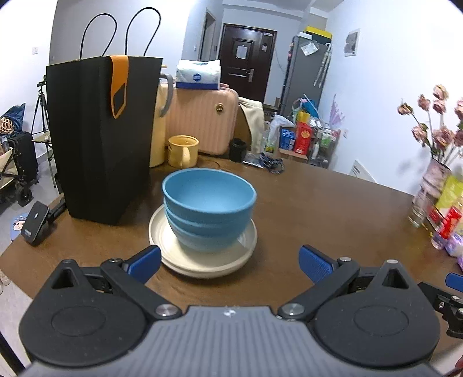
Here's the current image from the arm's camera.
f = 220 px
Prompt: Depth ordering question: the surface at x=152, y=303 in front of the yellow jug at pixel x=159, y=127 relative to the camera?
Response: Yes

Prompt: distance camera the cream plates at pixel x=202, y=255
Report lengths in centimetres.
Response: 38.5 centimetres

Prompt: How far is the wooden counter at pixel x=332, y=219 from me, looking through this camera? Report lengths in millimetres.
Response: 572 millimetres

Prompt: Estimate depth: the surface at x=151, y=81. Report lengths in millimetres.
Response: 450 millimetres

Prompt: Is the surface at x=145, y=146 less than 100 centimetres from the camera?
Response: Yes

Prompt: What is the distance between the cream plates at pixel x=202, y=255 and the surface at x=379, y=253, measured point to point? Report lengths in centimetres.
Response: 46.8 centimetres

